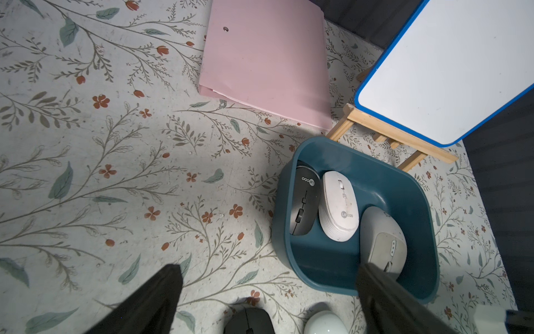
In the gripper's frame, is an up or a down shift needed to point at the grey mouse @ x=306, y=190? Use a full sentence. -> In the tool frame, pointing straight at the grey mouse @ x=306, y=190 requires the gripper to move down.
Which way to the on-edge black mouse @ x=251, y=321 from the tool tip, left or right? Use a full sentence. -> Compared with the jaws, the on-edge black mouse @ x=251, y=321 is off to the left.
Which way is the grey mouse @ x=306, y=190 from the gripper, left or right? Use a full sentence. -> Compared with the jaws, the grey mouse @ x=306, y=190 is off to the right.
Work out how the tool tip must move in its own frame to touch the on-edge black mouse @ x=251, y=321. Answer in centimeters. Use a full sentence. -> Measured from the fingertips in the gripper's frame, the on-edge black mouse @ x=251, y=321 lies 1.6 centimeters left, 13.5 centimeters down and 4.3 centimeters forward.
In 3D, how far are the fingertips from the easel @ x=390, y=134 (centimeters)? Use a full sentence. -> Measured from the fingertips, the easel @ x=390, y=134 is 27.0 centimeters away.
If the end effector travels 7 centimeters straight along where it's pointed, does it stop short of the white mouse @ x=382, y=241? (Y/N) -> Y
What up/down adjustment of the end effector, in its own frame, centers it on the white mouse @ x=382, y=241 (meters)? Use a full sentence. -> In the gripper's own frame, the vertical correction needed to align with the white mouse @ x=382, y=241 is 0.123 meters down.
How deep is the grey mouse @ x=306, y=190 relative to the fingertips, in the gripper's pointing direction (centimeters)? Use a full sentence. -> To be level with the grey mouse @ x=306, y=190, the gripper must still advance 14.6 centimeters.
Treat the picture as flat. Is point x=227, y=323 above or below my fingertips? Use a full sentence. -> Point x=227, y=323 appears below the fingertips in the picture.
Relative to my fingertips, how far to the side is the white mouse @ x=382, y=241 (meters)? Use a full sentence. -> The lateral shift required before the jaws line up with the white mouse @ x=382, y=241 is 0.167 meters right.
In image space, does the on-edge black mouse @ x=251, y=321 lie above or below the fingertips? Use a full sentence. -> In the picture, the on-edge black mouse @ x=251, y=321 is below the fingertips.
